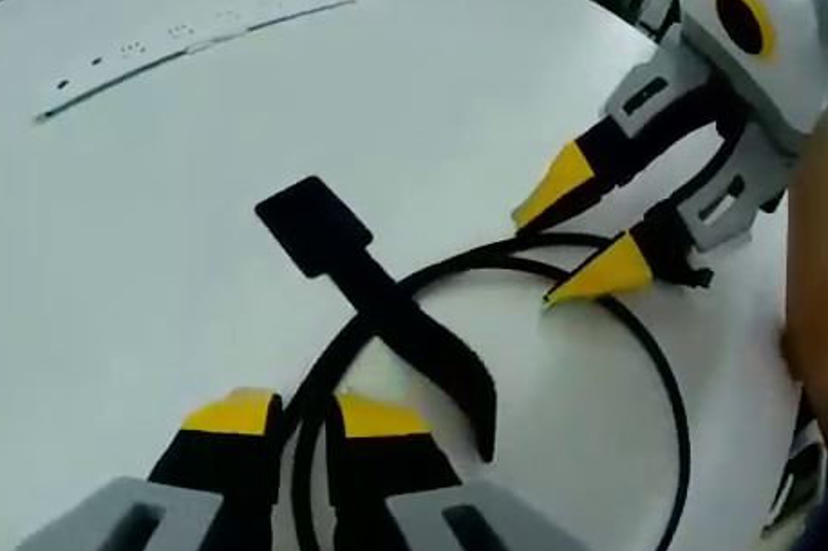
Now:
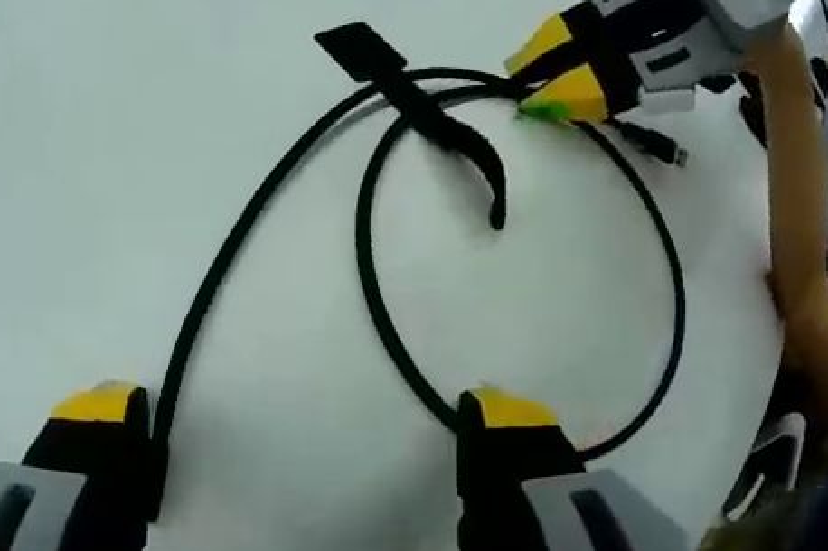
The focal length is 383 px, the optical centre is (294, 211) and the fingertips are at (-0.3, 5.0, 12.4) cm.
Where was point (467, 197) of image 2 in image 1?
[448, 423]
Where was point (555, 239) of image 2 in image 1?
[554, 444]
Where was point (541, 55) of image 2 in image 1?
[556, 200]
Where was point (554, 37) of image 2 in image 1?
[571, 176]
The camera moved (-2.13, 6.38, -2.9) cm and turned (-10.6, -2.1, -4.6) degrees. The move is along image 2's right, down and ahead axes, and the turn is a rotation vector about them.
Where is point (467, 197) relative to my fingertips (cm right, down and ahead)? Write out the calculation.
In image 1: (448, 423)
Lens distortion: too large to triangulate
Depth ≈ 15.3 cm
Right of the camera ≈ 7.4 cm
Down from the camera ≈ -0.6 cm
Offset = (right, down, depth) − fingertips = (7.4, -0.6, 15.3) − (-0.3, 5.0, 12.4) = (7.7, -5.6, 2.9) cm
Would the fingertips close on that exact spot? no
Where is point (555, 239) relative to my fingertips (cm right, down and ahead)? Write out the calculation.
In image 1: (554, 444)
Lens distortion: too large to triangulate
Depth ≈ 14.3 cm
Right of the camera ≈ 11.8 cm
Down from the camera ≈ 1.3 cm
Offset = (right, down, depth) − fingertips = (11.8, 1.3, 14.3) − (-0.3, 5.0, 12.4) = (12.1, -3.7, 1.9) cm
Would the fingertips close on that exact spot? no
